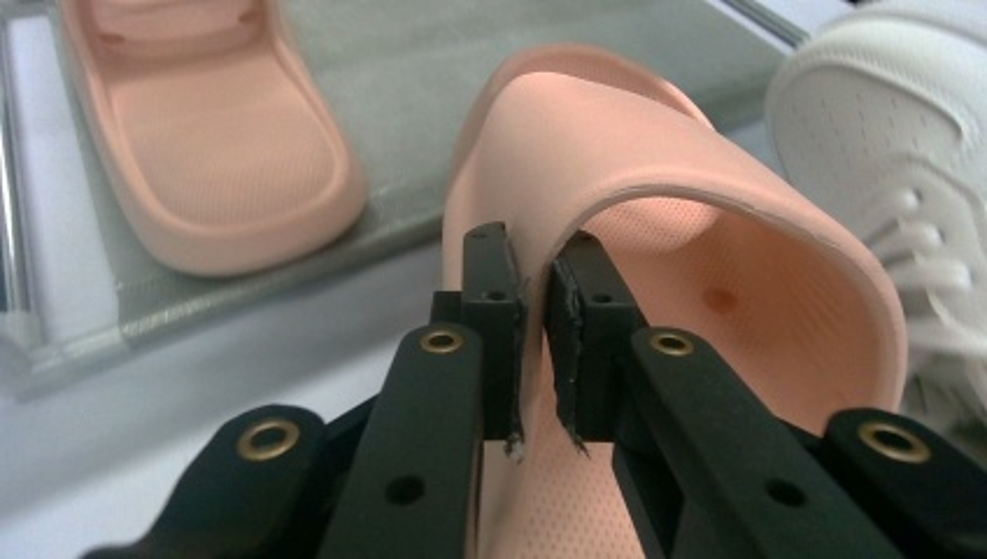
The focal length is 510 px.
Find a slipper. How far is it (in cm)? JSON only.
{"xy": [231, 166], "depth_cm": 18.7}
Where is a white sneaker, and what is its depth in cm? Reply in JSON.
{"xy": [878, 87], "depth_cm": 17.7}
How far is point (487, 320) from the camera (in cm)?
8.1
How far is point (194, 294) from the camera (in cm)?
18.4
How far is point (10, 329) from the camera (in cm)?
16.8
